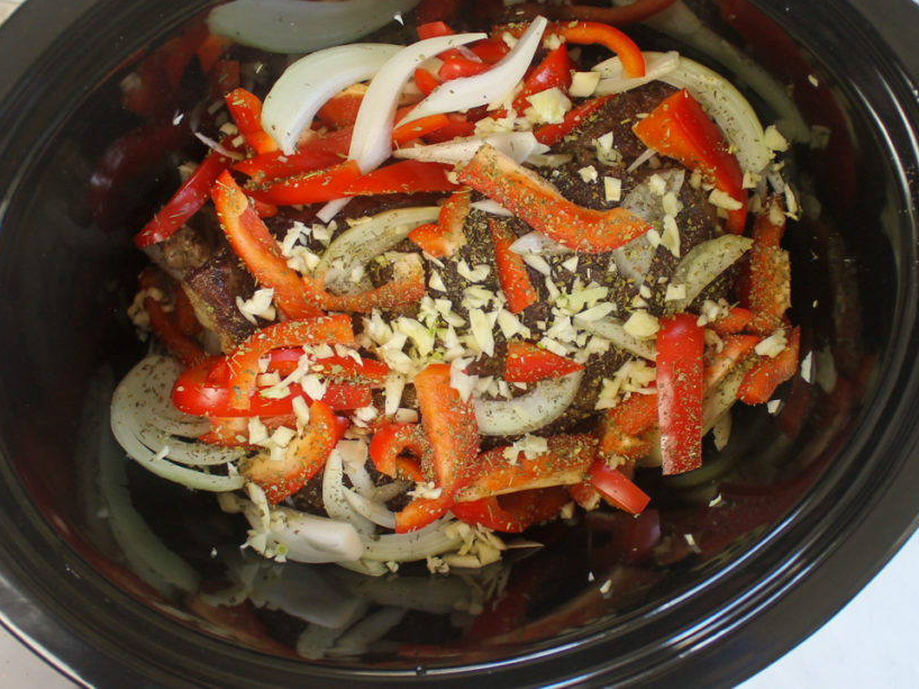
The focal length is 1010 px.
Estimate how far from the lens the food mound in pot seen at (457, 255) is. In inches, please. About 11.6 inches
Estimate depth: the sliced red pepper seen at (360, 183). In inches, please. About 11.9 inches
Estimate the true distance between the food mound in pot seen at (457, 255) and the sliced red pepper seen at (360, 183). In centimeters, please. About 3.7 centimeters
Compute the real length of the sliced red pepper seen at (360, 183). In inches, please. About 2.3 inches
